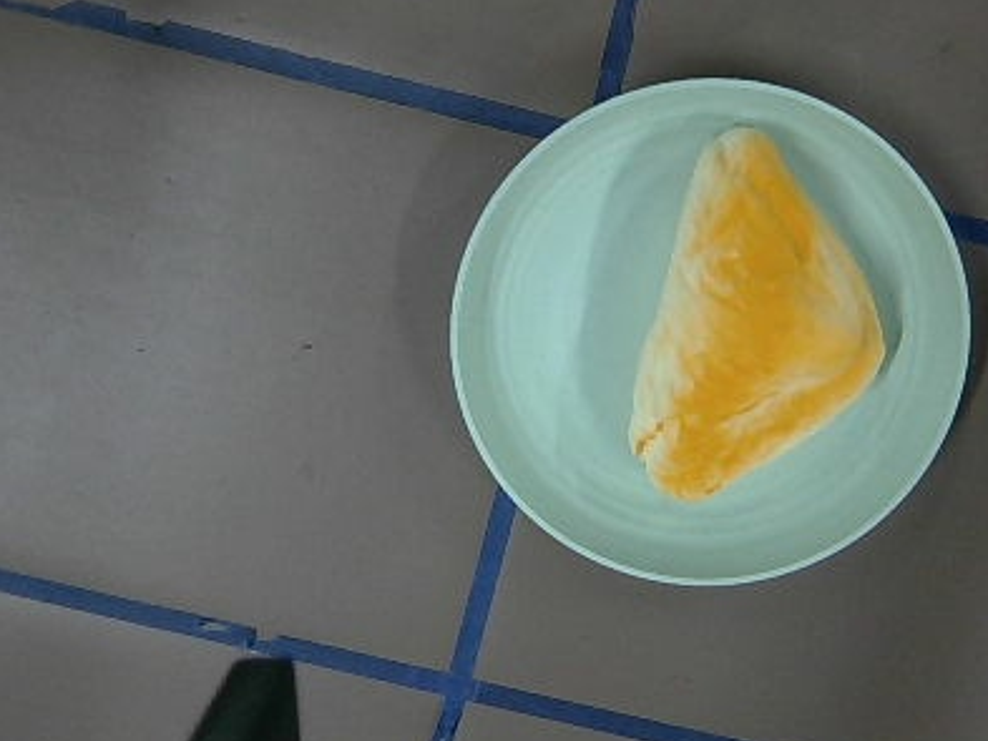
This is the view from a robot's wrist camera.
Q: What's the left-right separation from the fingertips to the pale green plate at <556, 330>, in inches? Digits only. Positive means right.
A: -0.5
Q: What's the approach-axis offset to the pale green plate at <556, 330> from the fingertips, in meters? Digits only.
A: 0.307
